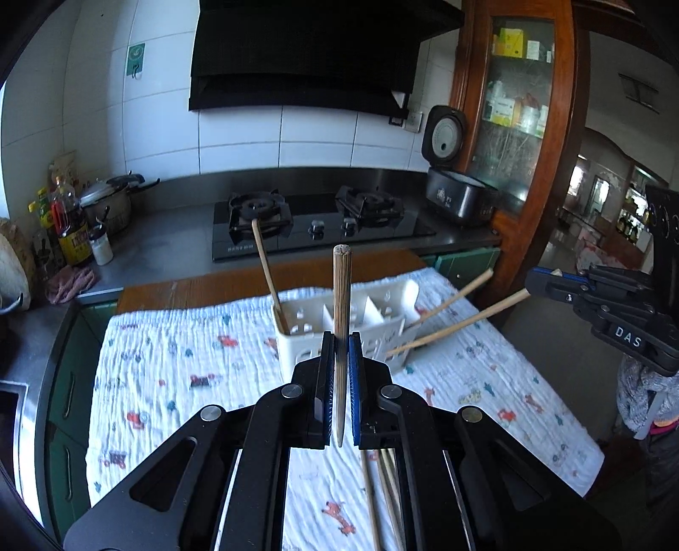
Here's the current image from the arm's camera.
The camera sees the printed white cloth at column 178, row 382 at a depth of thirteen inches.
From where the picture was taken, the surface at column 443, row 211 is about forty-one inches away.
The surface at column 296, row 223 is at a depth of thirty-three inches.
